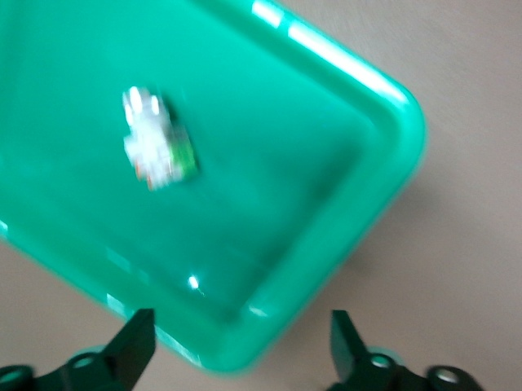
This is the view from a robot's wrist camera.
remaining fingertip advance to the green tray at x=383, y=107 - 4cm
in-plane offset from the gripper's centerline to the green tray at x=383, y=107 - right by 8cm; up by 12cm
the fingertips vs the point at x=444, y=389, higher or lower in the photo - higher
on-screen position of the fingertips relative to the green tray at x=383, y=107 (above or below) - below
